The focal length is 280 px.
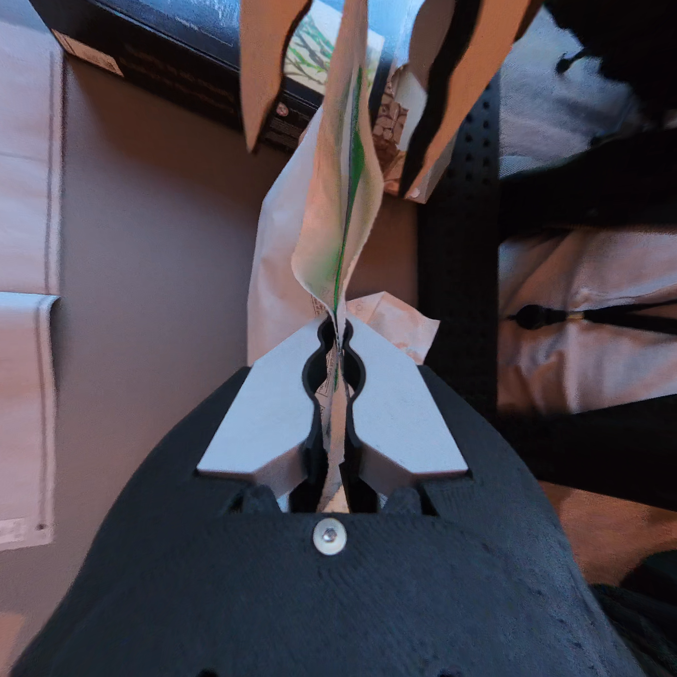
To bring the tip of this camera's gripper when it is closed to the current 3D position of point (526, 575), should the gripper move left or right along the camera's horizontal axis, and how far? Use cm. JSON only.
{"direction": "right", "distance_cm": 3.1}

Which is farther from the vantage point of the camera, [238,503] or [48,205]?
[48,205]

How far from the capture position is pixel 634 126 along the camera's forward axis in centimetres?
139.4

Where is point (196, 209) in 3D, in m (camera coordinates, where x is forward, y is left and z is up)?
(0.247, 0.123, 0.112)

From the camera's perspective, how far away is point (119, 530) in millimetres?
55

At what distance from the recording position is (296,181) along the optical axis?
6.68 inches

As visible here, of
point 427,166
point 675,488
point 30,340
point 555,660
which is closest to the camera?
point 555,660

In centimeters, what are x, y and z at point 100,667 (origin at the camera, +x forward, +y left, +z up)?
(3.8, 3.1, -4.4)

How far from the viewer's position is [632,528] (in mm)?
1410

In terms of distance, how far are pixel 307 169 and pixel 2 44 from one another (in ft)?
0.85

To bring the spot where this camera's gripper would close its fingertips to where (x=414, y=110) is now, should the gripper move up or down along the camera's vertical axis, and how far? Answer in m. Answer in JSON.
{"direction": "up", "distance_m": 0.170}

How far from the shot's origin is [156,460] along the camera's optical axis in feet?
0.22

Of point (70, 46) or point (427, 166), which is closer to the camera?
point (427, 166)

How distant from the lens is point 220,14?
19.2cm

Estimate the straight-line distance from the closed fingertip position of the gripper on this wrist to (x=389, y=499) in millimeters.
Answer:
106

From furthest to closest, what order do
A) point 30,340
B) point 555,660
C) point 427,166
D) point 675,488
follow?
point 675,488 > point 30,340 > point 427,166 > point 555,660

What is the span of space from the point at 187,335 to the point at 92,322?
68mm

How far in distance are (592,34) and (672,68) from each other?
7.6 centimetres

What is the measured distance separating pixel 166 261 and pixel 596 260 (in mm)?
449

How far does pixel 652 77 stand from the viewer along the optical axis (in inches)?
10.35

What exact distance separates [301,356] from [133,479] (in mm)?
56

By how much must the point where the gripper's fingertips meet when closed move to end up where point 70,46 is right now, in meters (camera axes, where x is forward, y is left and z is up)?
(0.056, 0.197, 0.201)

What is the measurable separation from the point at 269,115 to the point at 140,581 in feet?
0.46

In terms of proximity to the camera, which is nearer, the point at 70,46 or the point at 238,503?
the point at 238,503

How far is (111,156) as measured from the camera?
22.7cm

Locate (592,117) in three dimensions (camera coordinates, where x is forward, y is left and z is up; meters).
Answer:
(1.414, -1.263, 1.100)

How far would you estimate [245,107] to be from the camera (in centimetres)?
10.9
